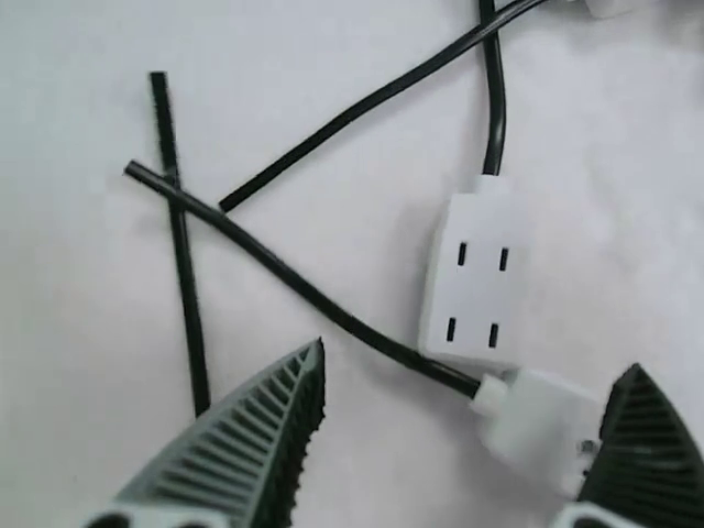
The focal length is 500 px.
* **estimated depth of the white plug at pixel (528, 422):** 14.2 centimetres
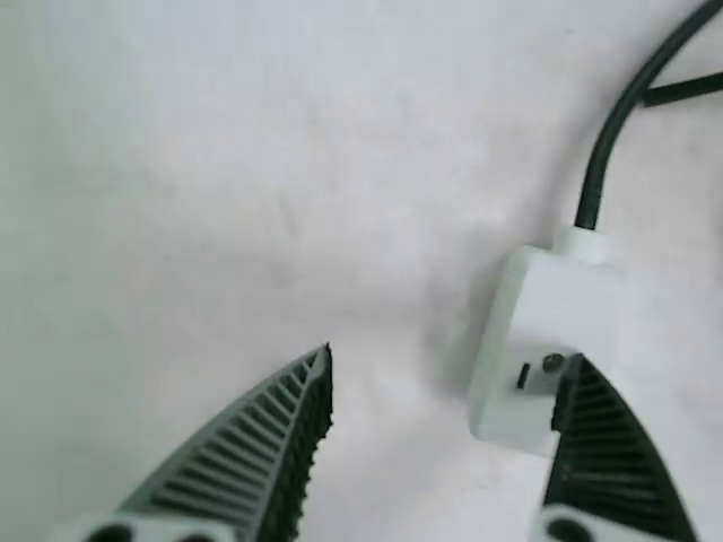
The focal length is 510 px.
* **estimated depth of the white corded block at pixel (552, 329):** 11.8 centimetres
